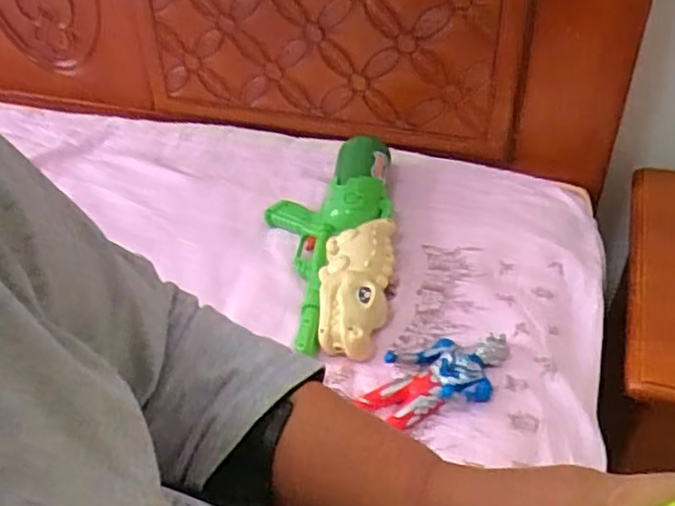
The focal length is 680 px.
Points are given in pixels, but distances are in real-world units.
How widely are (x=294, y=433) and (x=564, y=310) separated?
1.764 ft

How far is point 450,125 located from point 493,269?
265 mm

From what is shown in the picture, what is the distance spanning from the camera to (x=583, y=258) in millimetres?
828

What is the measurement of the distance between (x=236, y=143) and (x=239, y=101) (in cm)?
7.4

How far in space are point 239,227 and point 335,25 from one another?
0.311 m

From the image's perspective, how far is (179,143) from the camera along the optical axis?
105.8cm

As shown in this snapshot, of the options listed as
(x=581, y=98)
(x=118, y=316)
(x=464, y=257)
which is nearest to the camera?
(x=118, y=316)

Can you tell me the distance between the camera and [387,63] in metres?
0.948

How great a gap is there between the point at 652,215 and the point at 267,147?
1.840 ft

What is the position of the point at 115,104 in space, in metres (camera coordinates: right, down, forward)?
(-0.376, -0.251, 1.144)

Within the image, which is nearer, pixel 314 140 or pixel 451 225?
pixel 451 225

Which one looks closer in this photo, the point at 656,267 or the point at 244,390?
the point at 244,390

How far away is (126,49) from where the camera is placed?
1.074 m

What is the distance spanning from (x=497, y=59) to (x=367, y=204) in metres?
0.265

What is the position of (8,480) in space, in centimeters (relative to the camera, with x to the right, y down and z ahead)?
(-9.7, 6.7, 19.9)

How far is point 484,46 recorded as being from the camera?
0.885m

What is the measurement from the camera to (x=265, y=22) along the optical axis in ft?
3.203

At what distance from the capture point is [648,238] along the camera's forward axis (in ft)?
2.929

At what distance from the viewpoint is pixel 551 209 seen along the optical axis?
2.884 feet

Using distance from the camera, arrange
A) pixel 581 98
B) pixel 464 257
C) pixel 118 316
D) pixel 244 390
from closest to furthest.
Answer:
1. pixel 118 316
2. pixel 244 390
3. pixel 464 257
4. pixel 581 98

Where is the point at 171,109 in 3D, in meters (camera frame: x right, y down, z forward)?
(-0.276, -0.238, 1.125)

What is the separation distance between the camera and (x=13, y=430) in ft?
0.669

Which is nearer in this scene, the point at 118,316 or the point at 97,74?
the point at 118,316
